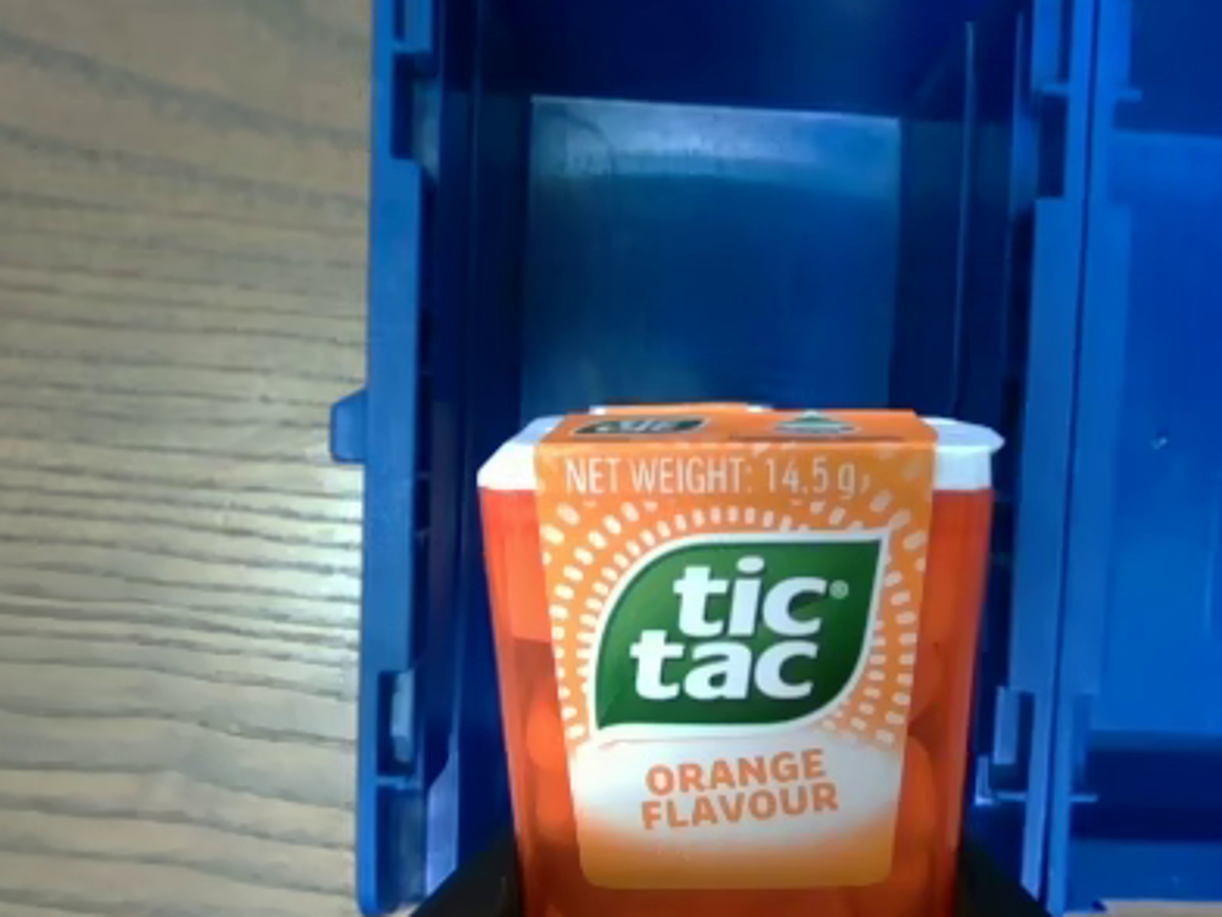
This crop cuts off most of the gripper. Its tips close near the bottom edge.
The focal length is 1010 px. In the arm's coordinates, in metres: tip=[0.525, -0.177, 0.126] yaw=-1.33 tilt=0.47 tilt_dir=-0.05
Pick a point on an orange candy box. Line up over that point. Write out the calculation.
Orange candy box: pixel (740, 731)
Spot straight below the gripper: (719, 891)
Gap right in the picture ≈ -0.001 m
Gap up in the picture ≈ 0.022 m
Picture right, in the arm's axes = (cos(yaw), sin(yaw)) = (cos(-1.33), sin(-1.33)) = (0.238, -0.971)
Picture up, in the arm's axes = (-sin(yaw), cos(yaw)) = (0.971, 0.238)
Move = gap right * picture right + gap up * picture up = -0.001 * (0.238, -0.971) + 0.022 * (0.971, 0.238) = (0.021, 0.006) m
New position = tip + move = (0.525, -0.177) + (0.021, 0.006) = (0.546, -0.171) m
Length of the move = sqrt(0.021^2 + 0.006^2) = 0.022 m
Lined up already (within 0.02 m)? 0.022 >= 0.02, so no
